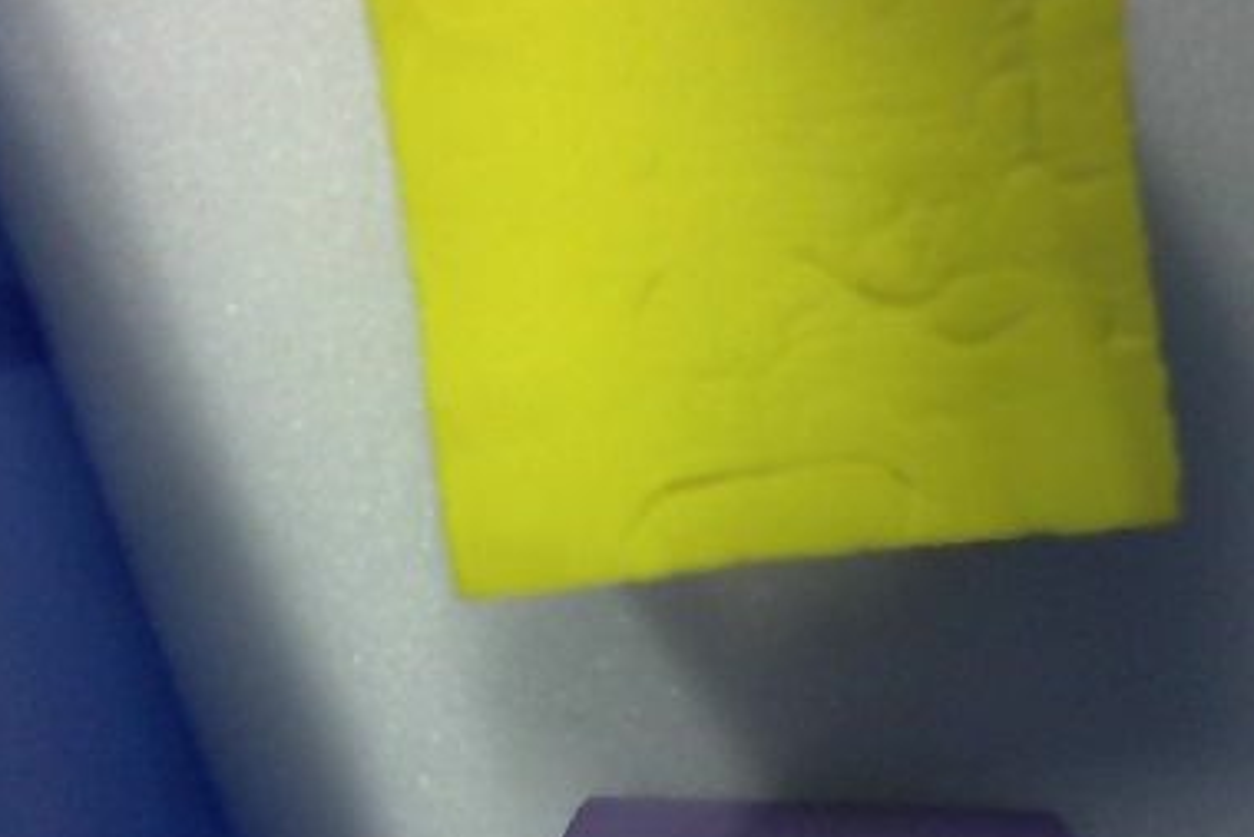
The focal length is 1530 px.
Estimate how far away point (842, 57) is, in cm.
12.1
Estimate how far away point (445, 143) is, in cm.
12.5
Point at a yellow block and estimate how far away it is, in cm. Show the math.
Pixel: (762, 140)
Edges: (411, 261), (1131, 152)
Apparent span = √((1131 − 411)² + (261 − 152)²) = 728 px
Real span ≈ 5.9 cm
Distance from the camera = focal length × real span ÷ apparent span = 1530 × 5.9 ÷ 728 = 12.4 cm
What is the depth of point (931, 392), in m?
0.12
